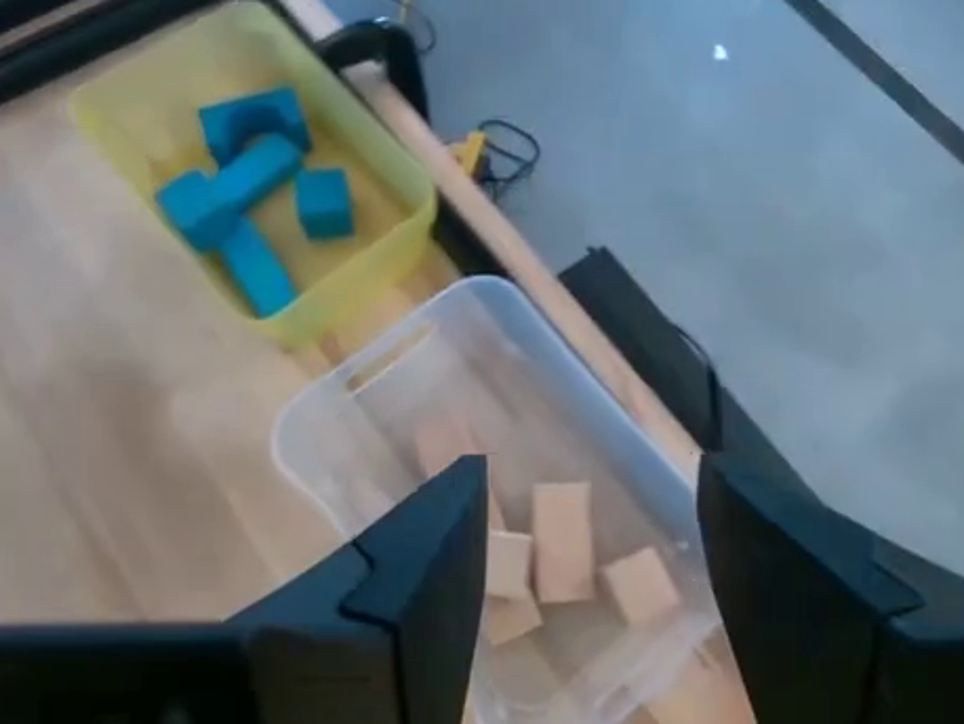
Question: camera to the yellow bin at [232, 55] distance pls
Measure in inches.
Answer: 16.8 in

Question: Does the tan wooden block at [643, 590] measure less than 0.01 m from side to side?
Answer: No

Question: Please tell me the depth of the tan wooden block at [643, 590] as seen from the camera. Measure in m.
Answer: 0.345 m

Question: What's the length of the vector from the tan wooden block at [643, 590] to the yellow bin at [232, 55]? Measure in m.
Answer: 0.403 m

